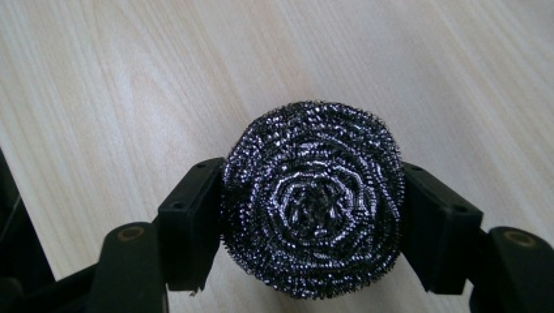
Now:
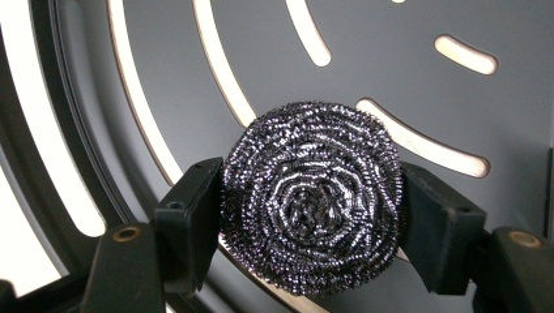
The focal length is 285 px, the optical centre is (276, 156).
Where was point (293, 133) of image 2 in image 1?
moved
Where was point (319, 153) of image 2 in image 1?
moved
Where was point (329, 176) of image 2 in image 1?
moved
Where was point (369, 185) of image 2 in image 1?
moved
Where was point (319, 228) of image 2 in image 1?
moved
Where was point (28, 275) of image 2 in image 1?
out of view
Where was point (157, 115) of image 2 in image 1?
out of view
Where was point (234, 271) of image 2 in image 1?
out of view
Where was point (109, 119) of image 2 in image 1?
out of view
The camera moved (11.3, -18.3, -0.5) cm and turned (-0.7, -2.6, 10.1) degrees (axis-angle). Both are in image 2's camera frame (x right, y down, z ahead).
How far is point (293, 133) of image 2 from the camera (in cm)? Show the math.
In image 1: it moved, so can't triangulate
Depth ~ 7.0 cm
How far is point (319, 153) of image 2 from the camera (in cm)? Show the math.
In image 1: it moved, so can't triangulate
Depth ~ 6.8 cm
